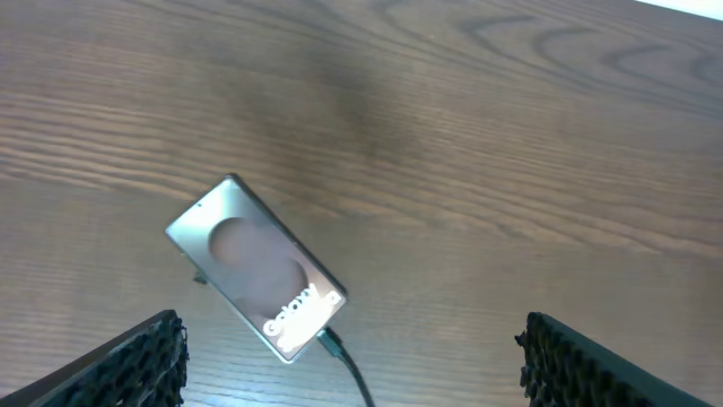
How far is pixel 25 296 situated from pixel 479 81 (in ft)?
1.61

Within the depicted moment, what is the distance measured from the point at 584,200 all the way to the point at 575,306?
0.12 meters

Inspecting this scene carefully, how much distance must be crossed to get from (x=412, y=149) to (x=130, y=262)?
0.29 metres

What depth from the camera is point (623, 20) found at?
1.632 feet

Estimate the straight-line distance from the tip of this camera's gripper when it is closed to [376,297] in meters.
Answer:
0.27

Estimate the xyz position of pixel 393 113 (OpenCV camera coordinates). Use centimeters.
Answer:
(3.2, -9.9, 40.4)

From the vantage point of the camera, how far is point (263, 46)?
0.39m

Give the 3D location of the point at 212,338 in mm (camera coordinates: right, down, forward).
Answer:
(-134, 119, 323)

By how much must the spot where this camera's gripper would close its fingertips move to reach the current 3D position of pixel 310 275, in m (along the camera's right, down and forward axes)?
(-0.050, 0.033, 0.246)

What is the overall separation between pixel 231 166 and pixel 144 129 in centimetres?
9.0

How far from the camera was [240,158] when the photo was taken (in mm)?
363

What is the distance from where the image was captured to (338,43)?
41.0 cm

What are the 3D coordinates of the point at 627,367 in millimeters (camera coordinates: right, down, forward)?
(50, 31, 69)

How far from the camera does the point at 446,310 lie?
36.8 cm

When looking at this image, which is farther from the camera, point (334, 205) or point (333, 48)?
point (333, 48)

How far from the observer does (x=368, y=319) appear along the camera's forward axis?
1.155ft

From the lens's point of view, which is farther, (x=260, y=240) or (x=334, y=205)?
(x=334, y=205)

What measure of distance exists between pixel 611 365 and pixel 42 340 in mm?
397

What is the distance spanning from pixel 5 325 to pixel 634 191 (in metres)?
0.65

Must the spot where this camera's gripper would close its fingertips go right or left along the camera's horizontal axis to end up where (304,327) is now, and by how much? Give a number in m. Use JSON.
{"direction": "left", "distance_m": 0.053}

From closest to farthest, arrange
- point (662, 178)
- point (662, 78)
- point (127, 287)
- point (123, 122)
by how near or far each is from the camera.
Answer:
1. point (127, 287)
2. point (123, 122)
3. point (662, 178)
4. point (662, 78)

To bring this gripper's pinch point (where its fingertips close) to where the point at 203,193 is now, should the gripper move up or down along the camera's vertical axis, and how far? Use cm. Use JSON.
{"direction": "up", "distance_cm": 4.3}

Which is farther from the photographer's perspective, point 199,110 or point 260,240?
point 199,110

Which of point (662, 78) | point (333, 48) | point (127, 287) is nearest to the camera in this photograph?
point (127, 287)

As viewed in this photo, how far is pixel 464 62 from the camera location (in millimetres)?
435

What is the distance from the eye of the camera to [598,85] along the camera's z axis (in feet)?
1.53

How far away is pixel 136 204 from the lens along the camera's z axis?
33.6cm
